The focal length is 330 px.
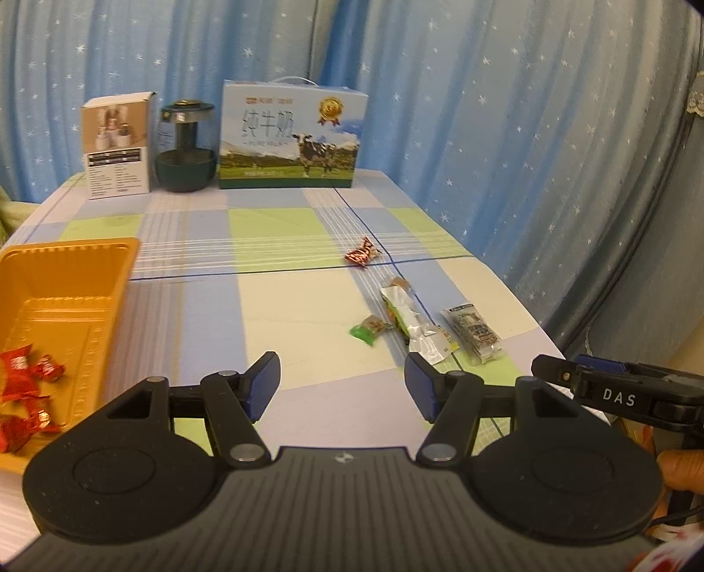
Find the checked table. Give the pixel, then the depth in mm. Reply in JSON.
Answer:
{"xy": [273, 308], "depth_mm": 363}

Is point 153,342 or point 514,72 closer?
point 153,342

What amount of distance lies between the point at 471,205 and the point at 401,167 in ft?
0.793

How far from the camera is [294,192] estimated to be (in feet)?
2.013

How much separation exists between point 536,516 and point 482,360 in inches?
12.87

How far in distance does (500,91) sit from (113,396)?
3.270ft

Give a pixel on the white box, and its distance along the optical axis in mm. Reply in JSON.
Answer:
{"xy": [117, 170], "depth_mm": 476}

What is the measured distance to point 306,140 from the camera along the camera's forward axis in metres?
0.585

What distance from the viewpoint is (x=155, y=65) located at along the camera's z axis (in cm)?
63.6

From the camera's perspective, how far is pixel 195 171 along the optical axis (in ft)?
1.751

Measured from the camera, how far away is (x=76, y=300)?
0.296 m

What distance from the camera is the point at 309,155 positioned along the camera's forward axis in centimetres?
60.5

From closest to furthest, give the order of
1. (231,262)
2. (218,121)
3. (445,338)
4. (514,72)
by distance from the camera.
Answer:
(445,338), (231,262), (218,121), (514,72)

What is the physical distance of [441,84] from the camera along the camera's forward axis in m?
0.711

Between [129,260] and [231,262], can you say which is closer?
[129,260]

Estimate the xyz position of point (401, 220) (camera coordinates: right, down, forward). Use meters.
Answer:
(0.106, -0.106, 0.594)

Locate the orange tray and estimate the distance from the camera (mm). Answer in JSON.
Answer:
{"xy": [66, 282], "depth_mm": 287}

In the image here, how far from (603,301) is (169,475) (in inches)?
58.98

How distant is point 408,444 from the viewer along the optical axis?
0.256 m

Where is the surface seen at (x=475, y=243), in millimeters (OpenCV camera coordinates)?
(447, -120, 1055)
